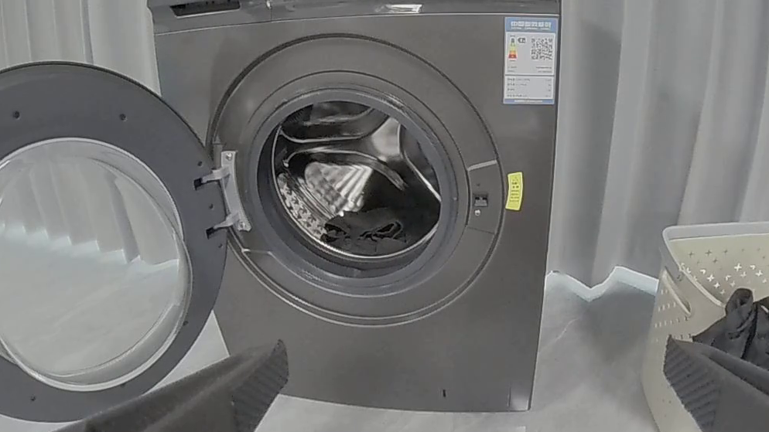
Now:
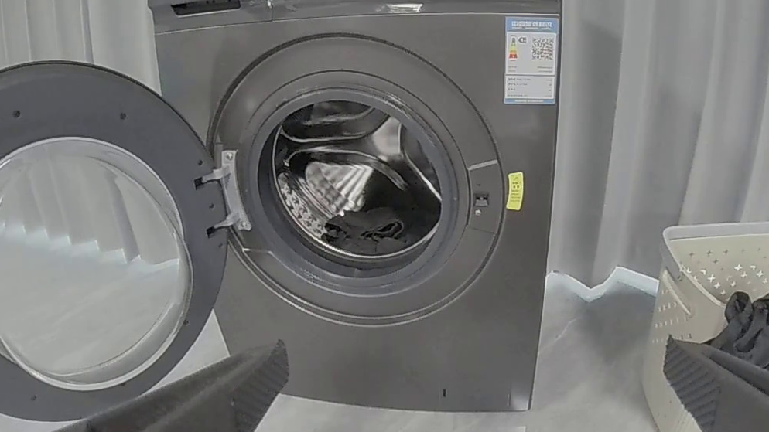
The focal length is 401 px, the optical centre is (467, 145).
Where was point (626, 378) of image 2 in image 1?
[625, 378]
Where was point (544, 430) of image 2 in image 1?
[543, 431]
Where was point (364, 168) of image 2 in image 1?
[363, 169]
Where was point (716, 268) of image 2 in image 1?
[716, 268]
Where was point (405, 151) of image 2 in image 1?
[405, 151]
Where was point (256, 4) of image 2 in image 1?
[255, 4]
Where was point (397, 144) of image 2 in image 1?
[396, 145]
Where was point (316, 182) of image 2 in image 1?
[315, 183]
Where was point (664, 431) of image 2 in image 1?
[663, 431]
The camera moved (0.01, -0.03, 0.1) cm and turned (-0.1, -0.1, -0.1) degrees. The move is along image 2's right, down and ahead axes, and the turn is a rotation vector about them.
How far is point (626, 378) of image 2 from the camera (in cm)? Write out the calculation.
Match in image 1: (625, 378)
Lens distortion: too large to triangulate
Depth by eye ≈ 76.4 cm
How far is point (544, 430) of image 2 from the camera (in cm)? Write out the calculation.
Match in image 1: (543, 431)
Lens distortion: too large to triangulate
Depth by eye ≈ 65.4 cm
